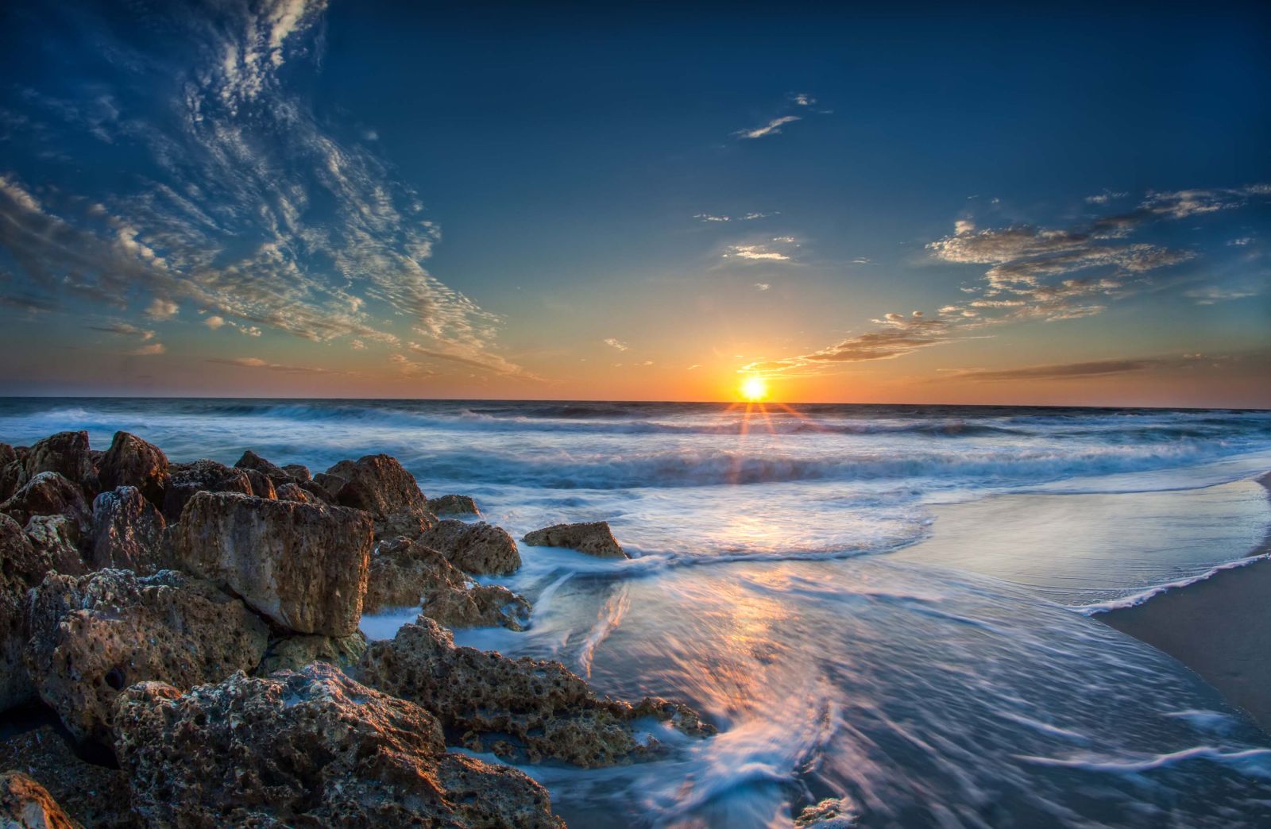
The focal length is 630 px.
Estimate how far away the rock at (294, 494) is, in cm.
379.5
